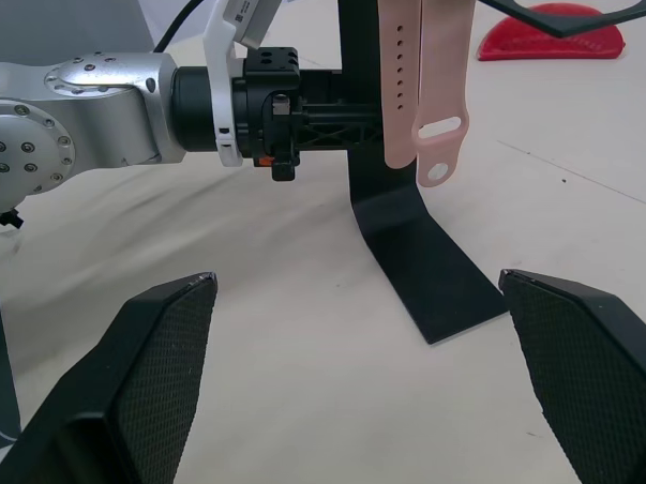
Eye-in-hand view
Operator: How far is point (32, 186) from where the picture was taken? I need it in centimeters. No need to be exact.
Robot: 22 centimeters
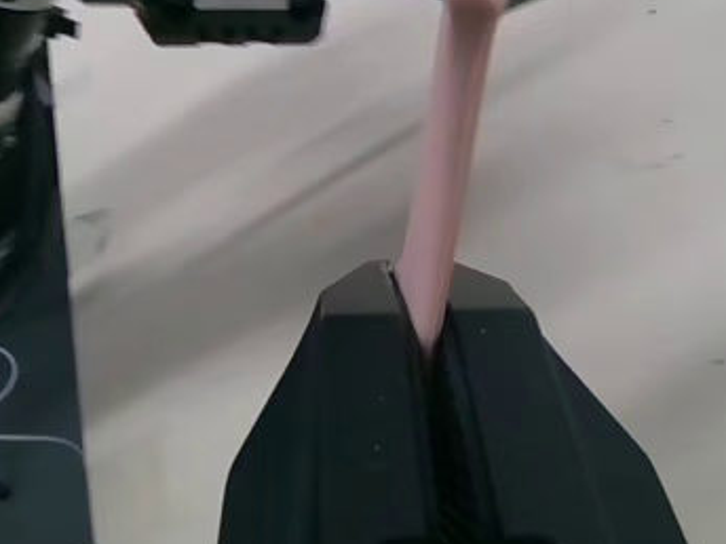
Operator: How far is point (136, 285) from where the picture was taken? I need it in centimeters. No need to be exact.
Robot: 35 centimeters
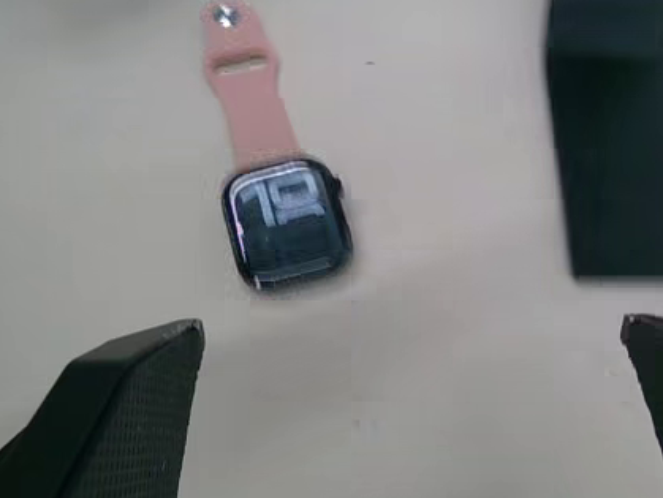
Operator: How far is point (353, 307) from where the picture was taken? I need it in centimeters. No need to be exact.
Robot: 18 centimeters
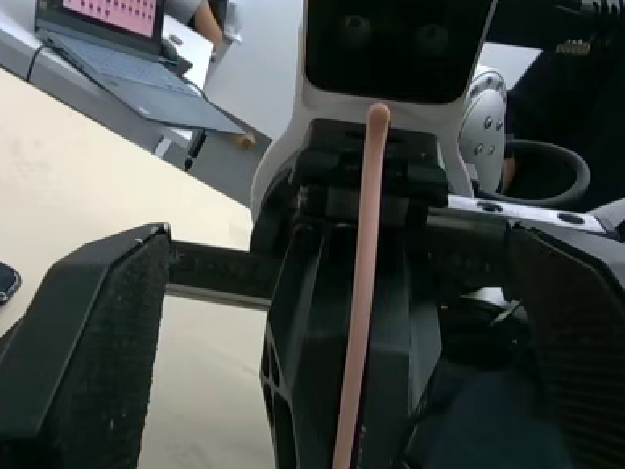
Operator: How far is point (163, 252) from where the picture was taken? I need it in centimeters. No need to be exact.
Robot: 10 centimeters
